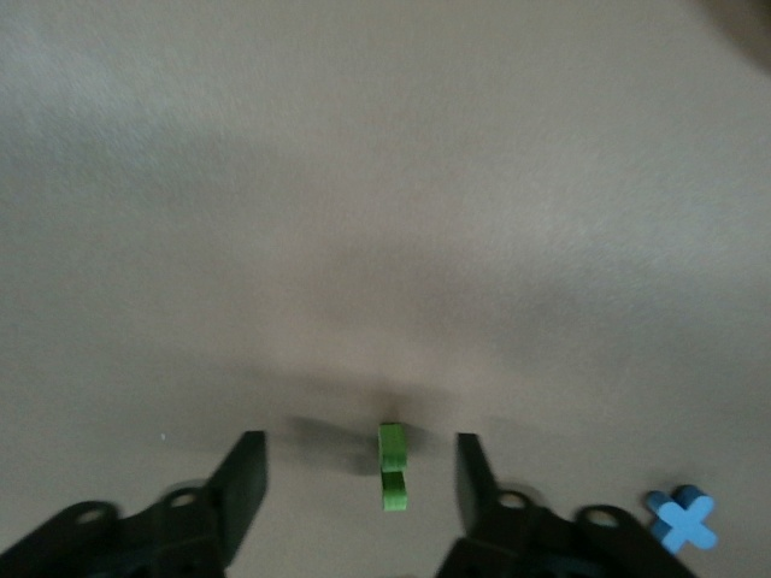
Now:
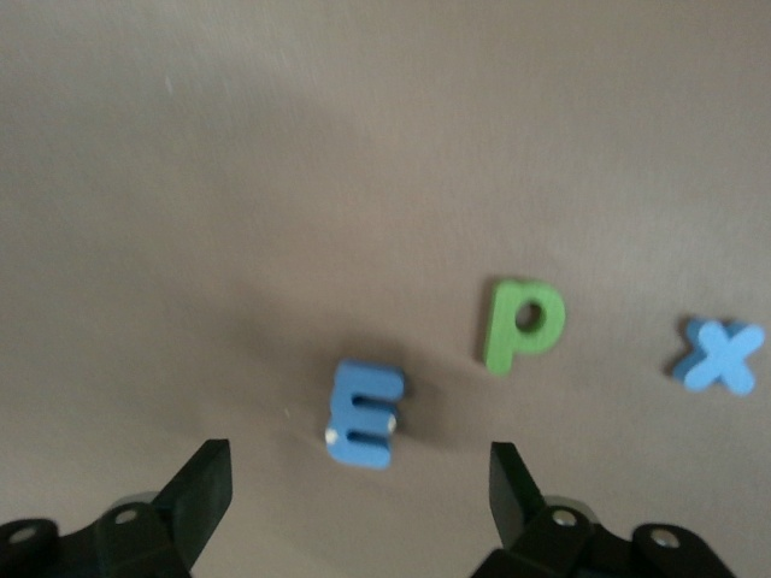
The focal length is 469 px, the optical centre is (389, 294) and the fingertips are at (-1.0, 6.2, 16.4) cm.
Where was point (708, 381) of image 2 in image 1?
[680, 545]
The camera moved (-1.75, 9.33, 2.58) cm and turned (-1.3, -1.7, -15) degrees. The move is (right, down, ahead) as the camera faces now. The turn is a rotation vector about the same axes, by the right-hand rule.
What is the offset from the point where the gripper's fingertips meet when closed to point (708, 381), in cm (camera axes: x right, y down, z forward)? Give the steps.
Same point in image 1: (680, 545)
Lens distortion: small
Corrected for the turn = (680, 545) rotated by (1.3, 1.7, 15) degrees = (621, 604)
Shift in y = 604 - 381 = 223 px
Pixels from centre = 604 - 294 = 310 px
Depth = (focal length · move down - pixels from centre · move ahead) / shift = (469 · 9.33 - 310 · 2.58) / 223 = (4375.77 - 799.8) / 223 = 3575.97 / 223 = 16.0 cm
Right of the camera = (x - centre x) · depth / focal length = (708 - 389) · 16.0 / 469 = 10.9 cm
Down from the camera = (y - centre y) · depth / focal length = (381 - 294) · 16.0 / 469 = 3.0 cm
Offset = (right, down, depth) - fingertips = (10.9, 3.0, 16.0) - (-1.0, 6.2, 16.4) = (11.9, -3.2, -0.4) cm
Between the fingers? no
